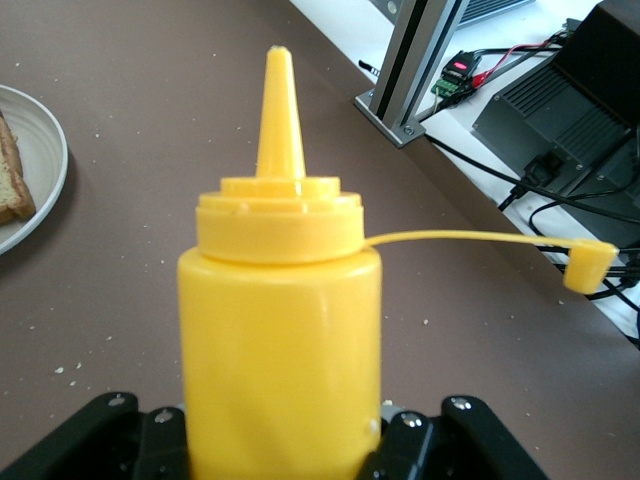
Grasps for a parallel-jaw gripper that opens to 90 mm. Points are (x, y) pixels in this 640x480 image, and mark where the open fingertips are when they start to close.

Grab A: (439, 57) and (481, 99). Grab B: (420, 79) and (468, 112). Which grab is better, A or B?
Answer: A

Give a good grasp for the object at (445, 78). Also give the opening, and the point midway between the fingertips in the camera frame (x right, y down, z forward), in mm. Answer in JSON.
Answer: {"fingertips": [[451, 50], [497, 80]], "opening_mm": 72, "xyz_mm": [196, -228, 497]}

